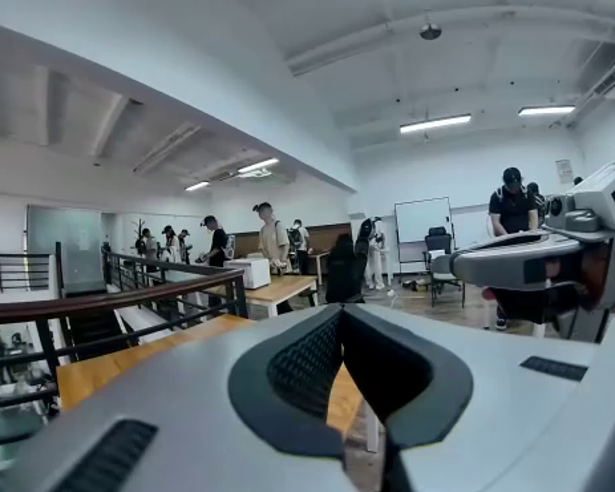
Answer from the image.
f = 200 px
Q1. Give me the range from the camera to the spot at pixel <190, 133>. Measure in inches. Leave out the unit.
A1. 133.2

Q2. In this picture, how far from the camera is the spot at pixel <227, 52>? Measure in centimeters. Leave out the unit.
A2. 121.5

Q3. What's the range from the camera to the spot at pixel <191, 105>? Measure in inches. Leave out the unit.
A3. 42.0

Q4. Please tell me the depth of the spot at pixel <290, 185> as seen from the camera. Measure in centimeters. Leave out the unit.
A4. 544.3

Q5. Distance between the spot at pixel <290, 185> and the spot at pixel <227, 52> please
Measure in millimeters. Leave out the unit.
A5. 4237

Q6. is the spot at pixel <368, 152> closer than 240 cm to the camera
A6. no

